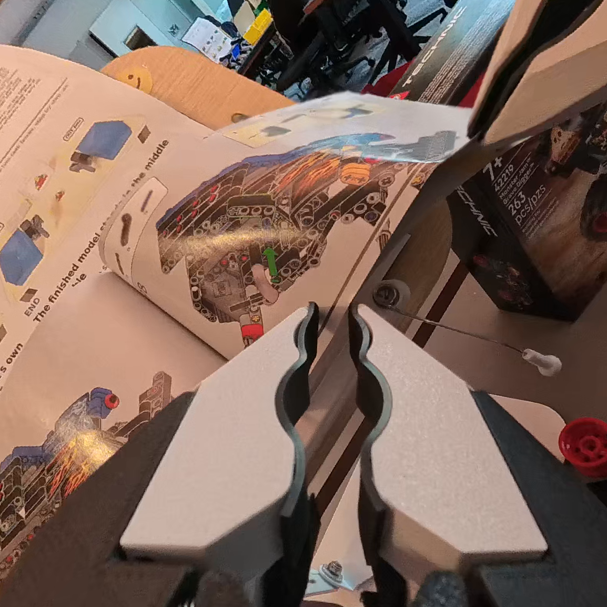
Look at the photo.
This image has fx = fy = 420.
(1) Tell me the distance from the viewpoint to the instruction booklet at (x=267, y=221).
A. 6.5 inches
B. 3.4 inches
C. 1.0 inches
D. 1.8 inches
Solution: A
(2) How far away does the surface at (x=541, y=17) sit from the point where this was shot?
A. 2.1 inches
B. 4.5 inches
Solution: B
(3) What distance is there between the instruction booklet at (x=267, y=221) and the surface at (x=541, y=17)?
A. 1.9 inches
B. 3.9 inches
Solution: B
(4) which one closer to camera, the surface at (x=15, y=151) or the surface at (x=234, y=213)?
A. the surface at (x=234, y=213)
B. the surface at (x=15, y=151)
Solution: A
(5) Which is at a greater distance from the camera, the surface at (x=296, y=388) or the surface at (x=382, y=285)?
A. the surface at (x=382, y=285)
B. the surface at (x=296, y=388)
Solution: A
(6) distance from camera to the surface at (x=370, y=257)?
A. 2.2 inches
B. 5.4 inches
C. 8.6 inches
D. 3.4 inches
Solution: B
